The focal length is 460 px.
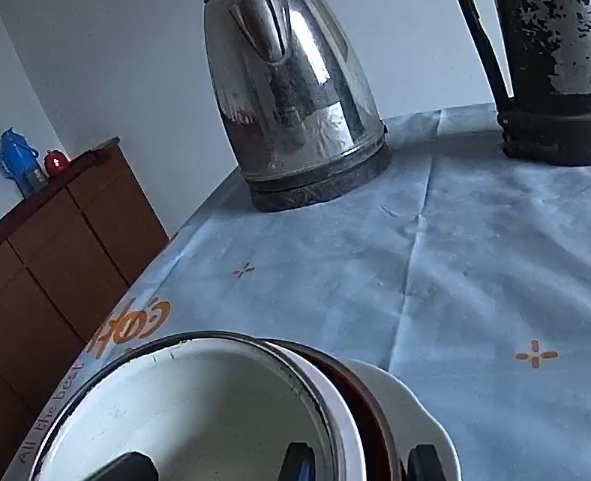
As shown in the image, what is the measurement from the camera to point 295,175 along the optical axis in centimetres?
44.8

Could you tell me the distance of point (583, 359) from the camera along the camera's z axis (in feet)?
0.611

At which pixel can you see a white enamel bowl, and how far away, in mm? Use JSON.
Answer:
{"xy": [202, 416], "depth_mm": 154}

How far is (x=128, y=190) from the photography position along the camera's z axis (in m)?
2.300

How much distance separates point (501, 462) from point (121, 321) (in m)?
0.342

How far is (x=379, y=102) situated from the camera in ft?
5.631

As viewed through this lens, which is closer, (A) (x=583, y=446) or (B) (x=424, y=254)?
(A) (x=583, y=446)

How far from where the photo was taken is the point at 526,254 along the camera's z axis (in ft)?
0.885

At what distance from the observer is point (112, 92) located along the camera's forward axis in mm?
2101

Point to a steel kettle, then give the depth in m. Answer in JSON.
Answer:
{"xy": [292, 85], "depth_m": 0.421}

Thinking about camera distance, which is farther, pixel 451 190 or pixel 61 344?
pixel 61 344

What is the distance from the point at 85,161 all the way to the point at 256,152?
1925mm

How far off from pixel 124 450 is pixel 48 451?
0.097ft

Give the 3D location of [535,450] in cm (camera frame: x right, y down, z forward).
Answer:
(10.0, 8.5, 15.9)

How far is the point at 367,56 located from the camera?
1.628 meters

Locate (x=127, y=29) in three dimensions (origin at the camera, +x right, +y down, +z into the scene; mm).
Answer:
(-785, -998, 1876)

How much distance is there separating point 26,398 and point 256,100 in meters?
1.748

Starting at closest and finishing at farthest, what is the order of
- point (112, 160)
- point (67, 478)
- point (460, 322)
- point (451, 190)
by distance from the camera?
point (67, 478), point (460, 322), point (451, 190), point (112, 160)

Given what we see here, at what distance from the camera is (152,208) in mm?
2443
